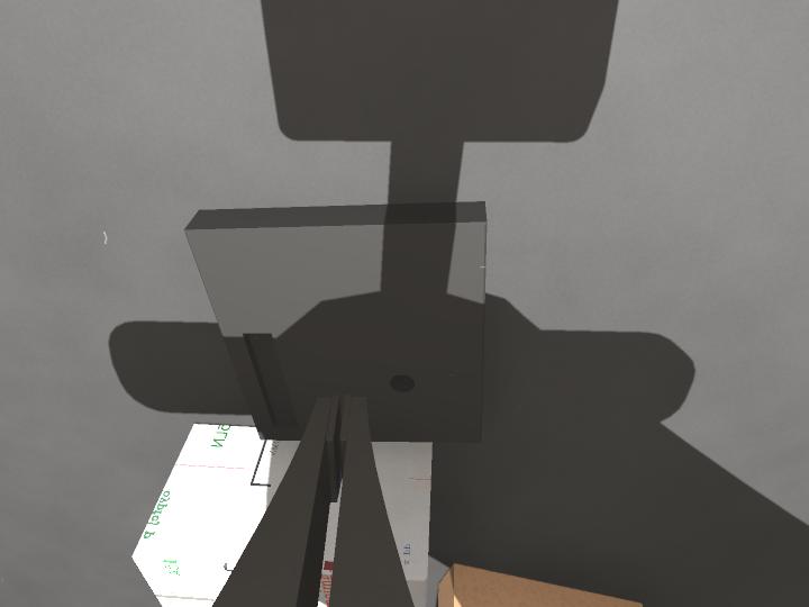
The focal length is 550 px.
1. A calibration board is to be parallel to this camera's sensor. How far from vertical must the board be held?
52 deg.
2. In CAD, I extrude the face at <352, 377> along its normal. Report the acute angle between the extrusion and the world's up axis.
0 deg.
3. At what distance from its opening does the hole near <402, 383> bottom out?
0.2 inches.
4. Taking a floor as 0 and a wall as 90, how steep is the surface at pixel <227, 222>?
90 deg.
